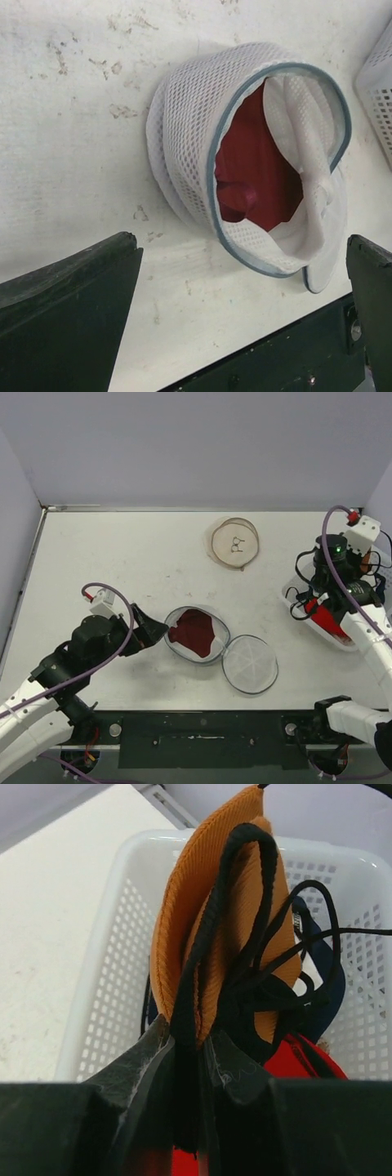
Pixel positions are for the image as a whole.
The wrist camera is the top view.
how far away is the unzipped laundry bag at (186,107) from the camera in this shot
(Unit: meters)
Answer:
Roughly 0.227 m.
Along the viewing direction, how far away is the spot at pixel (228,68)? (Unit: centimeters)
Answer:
20.9 cm or so.
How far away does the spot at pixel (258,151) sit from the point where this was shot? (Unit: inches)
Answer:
Approximately 12.5 in.
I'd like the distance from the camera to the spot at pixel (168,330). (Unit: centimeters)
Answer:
Depth: 30.3 cm.
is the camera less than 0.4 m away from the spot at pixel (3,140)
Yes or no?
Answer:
Yes.
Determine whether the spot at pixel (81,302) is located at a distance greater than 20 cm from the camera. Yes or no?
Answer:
No.
